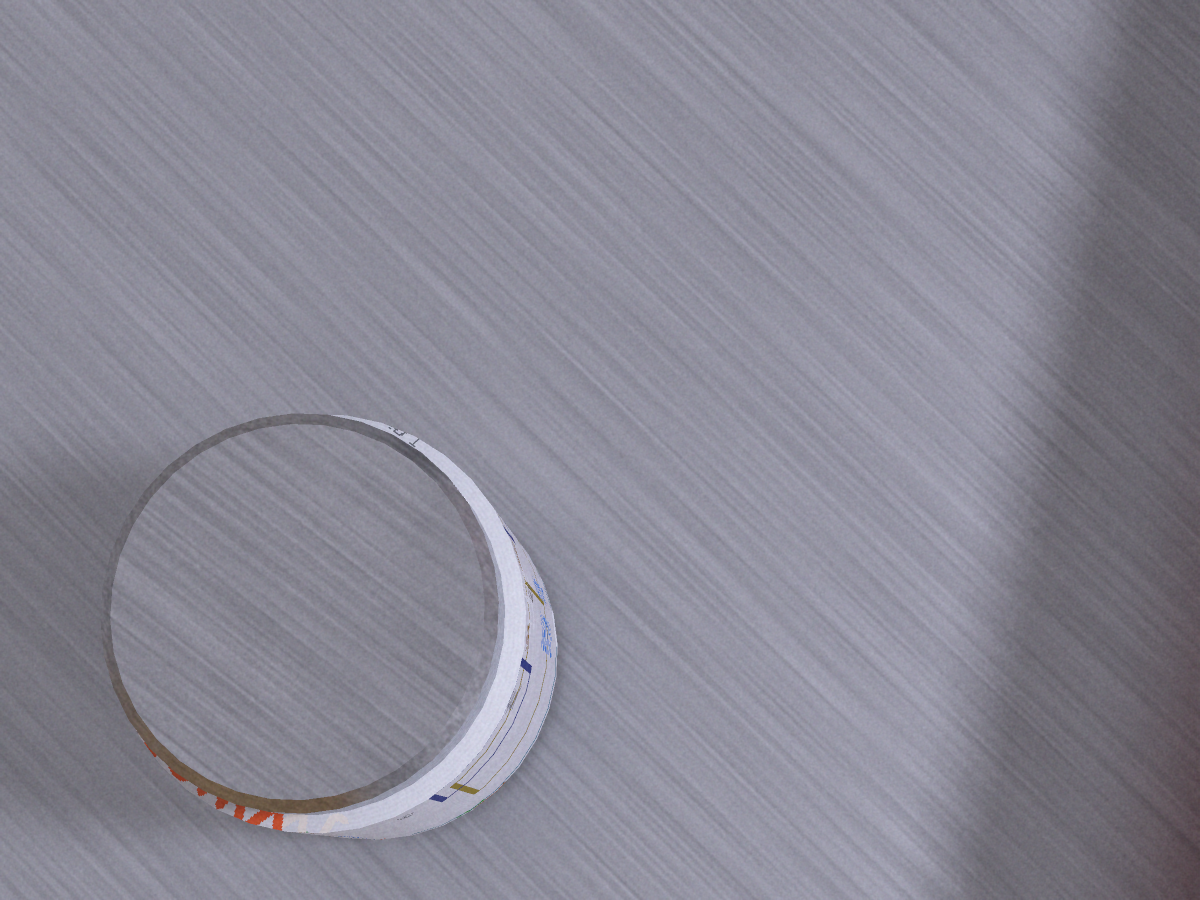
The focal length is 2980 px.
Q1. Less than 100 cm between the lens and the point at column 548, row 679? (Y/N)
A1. Y.

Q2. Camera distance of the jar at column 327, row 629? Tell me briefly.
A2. It's roughly 46.2 cm from the lens.

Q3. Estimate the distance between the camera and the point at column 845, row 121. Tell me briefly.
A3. Maybe 56.7 cm.

